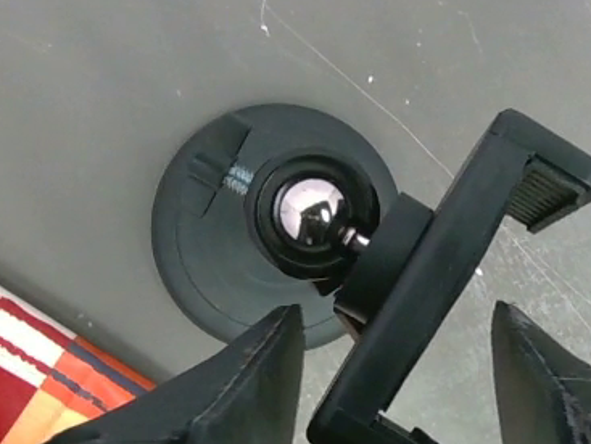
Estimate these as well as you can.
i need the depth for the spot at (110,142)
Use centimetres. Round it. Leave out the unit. 29
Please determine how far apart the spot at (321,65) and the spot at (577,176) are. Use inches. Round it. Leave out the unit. 8
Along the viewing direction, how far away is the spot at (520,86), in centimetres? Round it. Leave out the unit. 31
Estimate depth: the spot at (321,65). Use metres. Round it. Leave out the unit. 0.30
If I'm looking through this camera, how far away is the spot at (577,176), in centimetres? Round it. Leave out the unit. 11
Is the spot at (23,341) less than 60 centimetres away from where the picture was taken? yes
